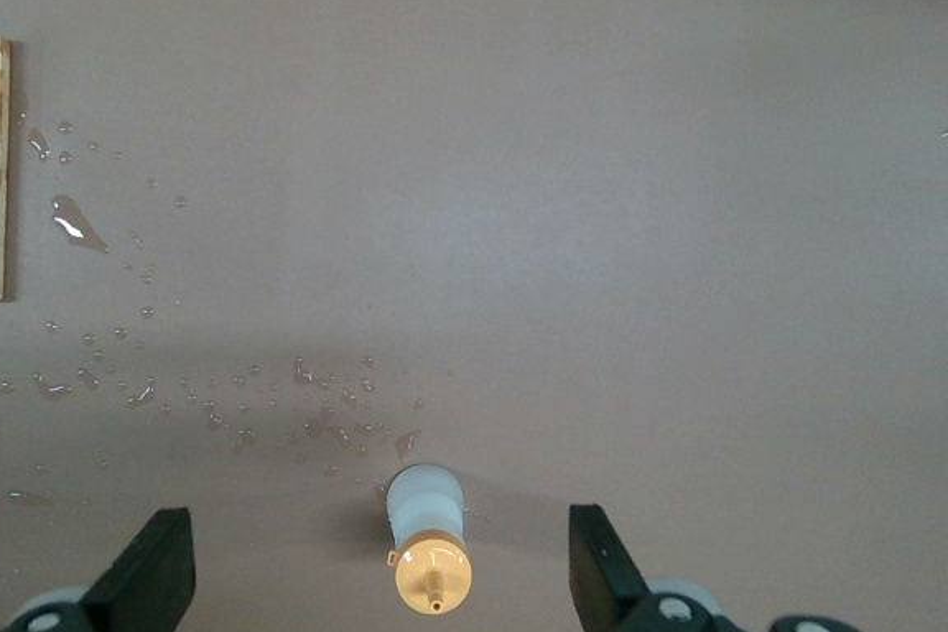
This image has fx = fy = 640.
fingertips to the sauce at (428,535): 31 cm.
